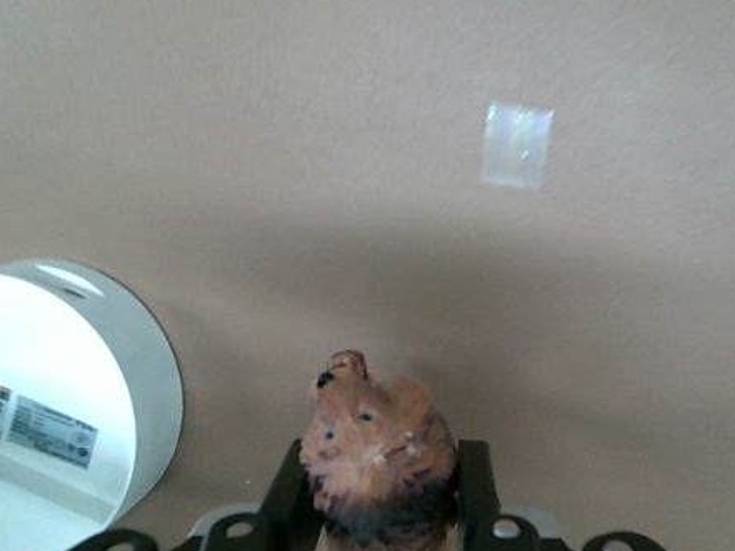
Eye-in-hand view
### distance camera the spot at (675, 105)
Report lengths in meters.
Around 0.228 meters

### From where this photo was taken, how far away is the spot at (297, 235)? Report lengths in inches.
Around 10.3 inches

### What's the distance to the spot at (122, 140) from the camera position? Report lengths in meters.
Around 0.269 meters

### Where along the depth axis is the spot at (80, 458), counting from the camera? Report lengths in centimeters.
Around 26.3 centimeters

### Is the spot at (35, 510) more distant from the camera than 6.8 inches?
Yes

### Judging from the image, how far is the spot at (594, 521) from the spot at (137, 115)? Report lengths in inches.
Around 9.7 inches

